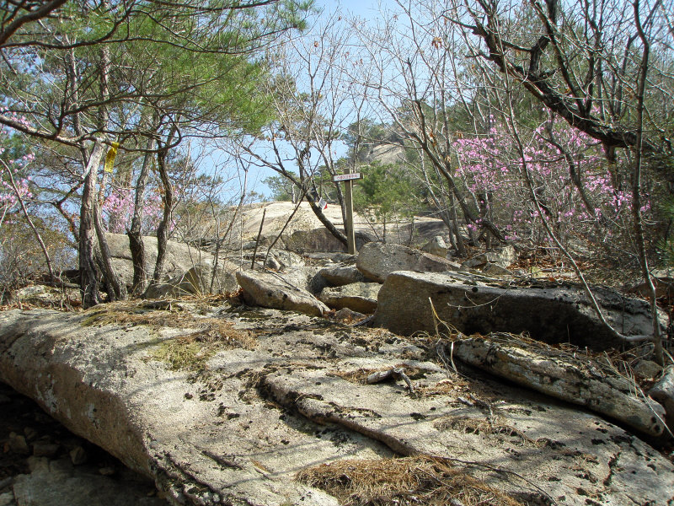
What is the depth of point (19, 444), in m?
2.820
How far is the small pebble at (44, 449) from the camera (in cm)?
275.4
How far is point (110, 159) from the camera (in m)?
4.434
